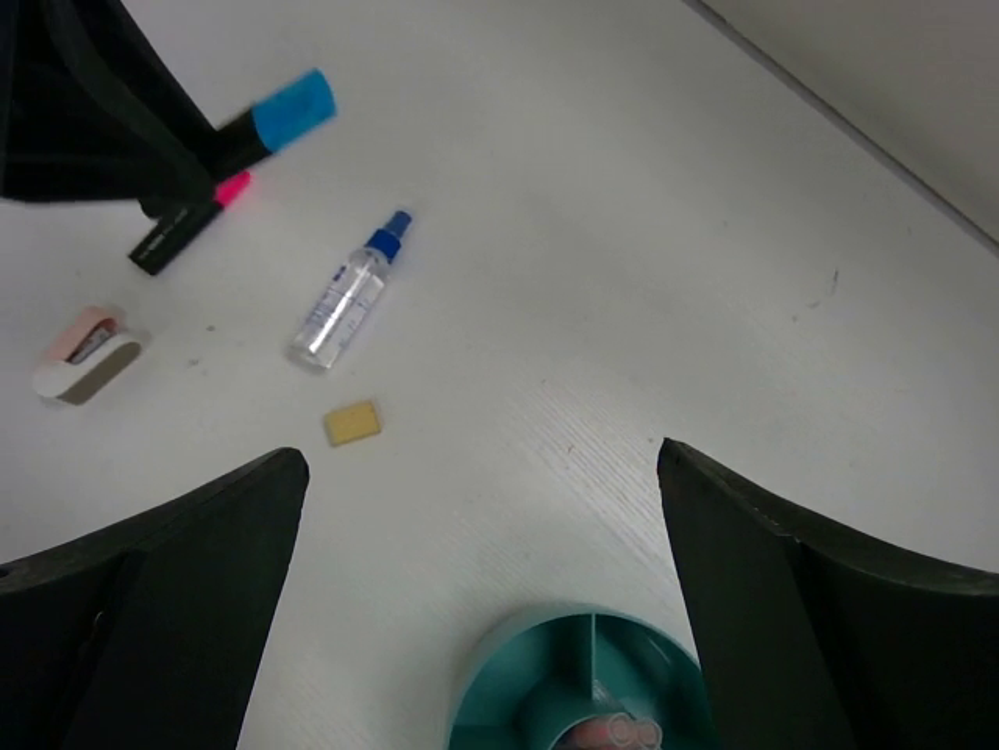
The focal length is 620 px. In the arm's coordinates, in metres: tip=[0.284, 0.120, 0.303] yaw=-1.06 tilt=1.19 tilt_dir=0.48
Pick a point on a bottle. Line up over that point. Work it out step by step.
Bottle: at (355, 288)
Spot straight below the gripper: (459, 537)
Offset right in the image ≈ -0.076 m
Offset up in the image ≈ 0.165 m
Image right, in the arm's axes = (cos(yaw), sin(yaw)) = (cos(-1.06), sin(-1.06)) = (0.489, -0.872)
Image up, in the arm's axes = (-sin(yaw), cos(yaw)) = (0.872, 0.489)
Move = offset right * image right + offset up * image up = -0.076 * (0.489, -0.872) + 0.165 * (0.872, 0.489) = (0.107, 0.147) m
New position = tip + move = (0.284, 0.120) + (0.107, 0.147) = (0.391, 0.267) m
Length of the move = sqrt(0.107^2 + 0.147^2) = 0.182 m
Already lined up (within 0.02 m)? 0.182 >= 0.02, so no
